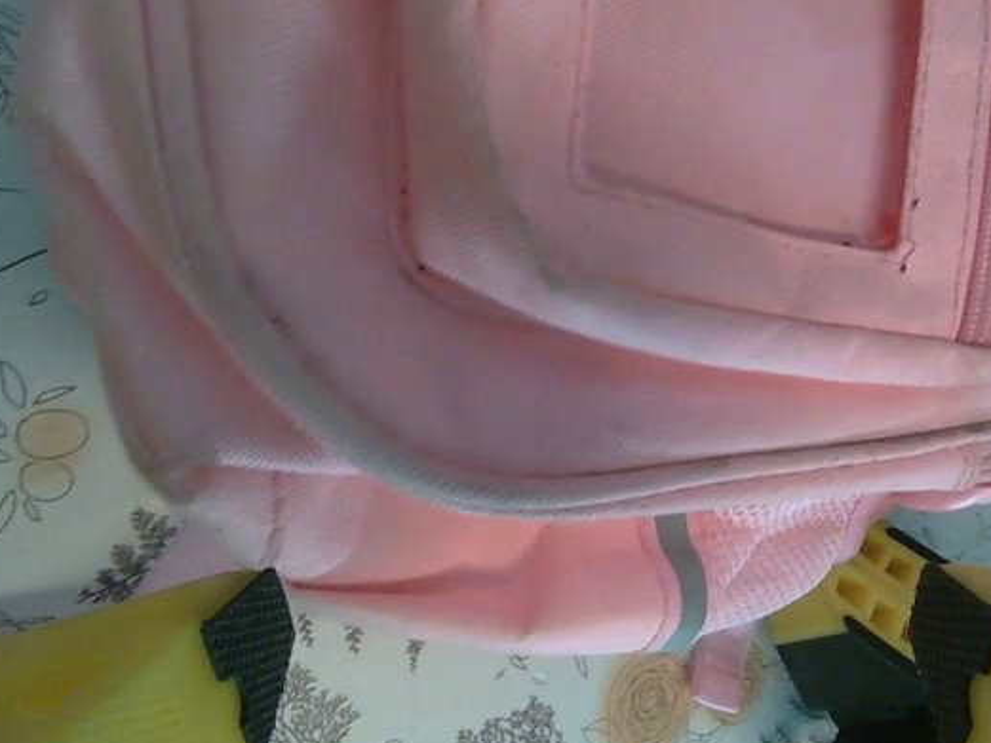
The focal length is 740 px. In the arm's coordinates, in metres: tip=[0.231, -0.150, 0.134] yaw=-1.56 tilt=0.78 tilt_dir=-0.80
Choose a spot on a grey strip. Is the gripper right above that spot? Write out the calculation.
Grey strip: at (680, 550)
Going straight down, the gripper lands at: (453, 541)
Offset right in the image ≈ 0.057 m
Offset up in the image ≈ -0.011 m
Image right, in the arm's axes = (cos(yaw), sin(yaw)) = (cos(-1.56), sin(-1.56)) = (0.011, -1.000)
Image up, in the arm's axes = (-sin(yaw), cos(yaw)) = (1.000, 0.011)
Move = offset right · image right + offset up · image up = 0.057 · (0.011, -1.000) + (-0.011) · (1.000, 0.011) = (-0.010, -0.057) m
New position = tip + move = (0.231, -0.150) + (-0.010, -0.057) = (0.221, -0.207) m
Distance to move = √((-0.010)² + (-0.057)²) = 0.058 m
Lined up (within 0.02 m)? 0.058 ≥ 0.02, so no
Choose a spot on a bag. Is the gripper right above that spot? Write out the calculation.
Bag: at (552, 246)
Going straight down, the gripper lands at: (453, 541)
Offset right in the image ≈ -0.004 m
Offset up in the image ≈ 0.046 m
Image right, in the arm's axes = (cos(yaw), sin(yaw)) = (cos(-1.56), sin(-1.56)) = (0.011, -1.000)
Image up, in the arm's axes = (-sin(yaw), cos(yaw)) = (1.000, 0.011)
Move = offset right · image right + offset up · image up = -0.004 · (0.011, -1.000) + 0.046 · (1.000, 0.011) = (0.046, 0.005) m
New position = tip + move = (0.231, -0.150) + (0.046, 0.005) = (0.277, -0.145) m
Distance to move = √(0.046² + 0.005²) = 0.046 m
Lined up (within 0.02 m)? 0.046 ≥ 0.02, so no
